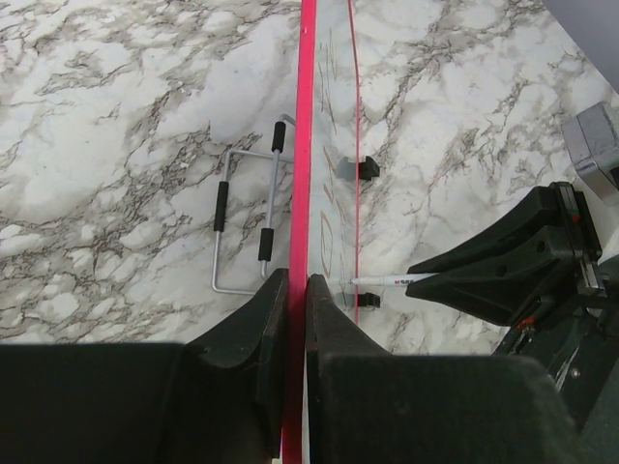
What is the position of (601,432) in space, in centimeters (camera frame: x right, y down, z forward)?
(36.7, 24.9, 47.6)

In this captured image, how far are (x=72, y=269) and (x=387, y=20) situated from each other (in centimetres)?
49.2

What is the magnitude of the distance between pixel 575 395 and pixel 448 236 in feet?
0.862

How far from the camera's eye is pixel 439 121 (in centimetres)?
50.7

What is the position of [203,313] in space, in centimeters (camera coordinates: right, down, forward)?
(-10.6, 7.5, 36.8)

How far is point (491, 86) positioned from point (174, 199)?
47.3 cm

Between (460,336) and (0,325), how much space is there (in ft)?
1.515

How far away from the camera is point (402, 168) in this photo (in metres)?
0.473

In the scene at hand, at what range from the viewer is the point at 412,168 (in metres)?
0.478

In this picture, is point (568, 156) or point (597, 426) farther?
point (568, 156)

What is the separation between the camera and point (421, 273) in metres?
0.306

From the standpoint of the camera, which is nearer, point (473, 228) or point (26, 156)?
point (26, 156)

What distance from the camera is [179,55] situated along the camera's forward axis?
1.366 ft

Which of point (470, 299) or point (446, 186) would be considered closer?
point (470, 299)

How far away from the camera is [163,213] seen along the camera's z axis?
37.6 cm

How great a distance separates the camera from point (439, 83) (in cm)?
52.1

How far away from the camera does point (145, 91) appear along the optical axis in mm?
396
